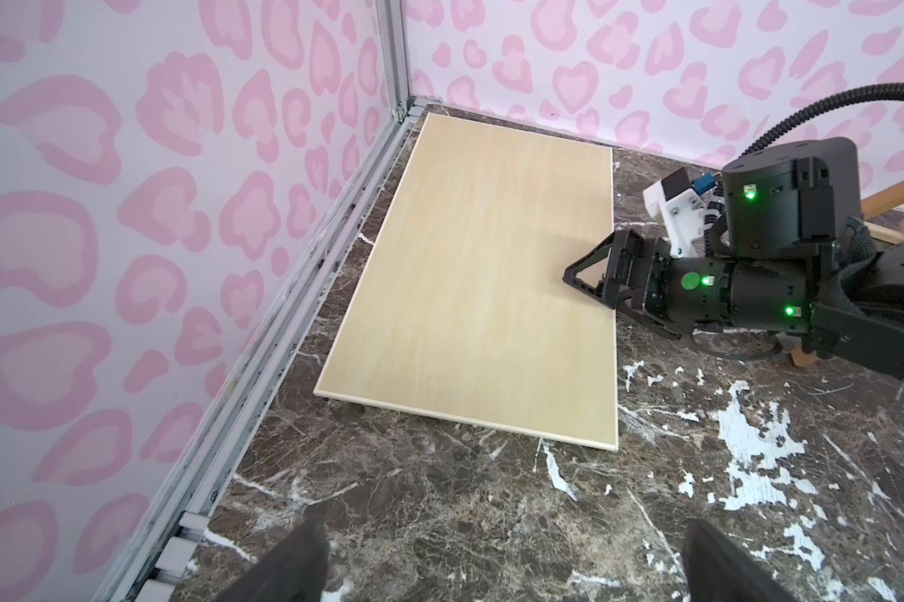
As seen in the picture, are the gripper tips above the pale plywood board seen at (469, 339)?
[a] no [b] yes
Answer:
[a]
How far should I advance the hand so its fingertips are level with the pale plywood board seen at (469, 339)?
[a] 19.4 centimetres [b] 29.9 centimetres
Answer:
[b]
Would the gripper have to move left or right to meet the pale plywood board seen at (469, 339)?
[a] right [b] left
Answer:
[b]
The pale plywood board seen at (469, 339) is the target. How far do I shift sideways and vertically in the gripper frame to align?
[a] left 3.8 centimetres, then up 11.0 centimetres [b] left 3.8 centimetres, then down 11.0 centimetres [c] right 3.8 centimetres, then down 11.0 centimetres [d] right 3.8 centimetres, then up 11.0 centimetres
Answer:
[b]
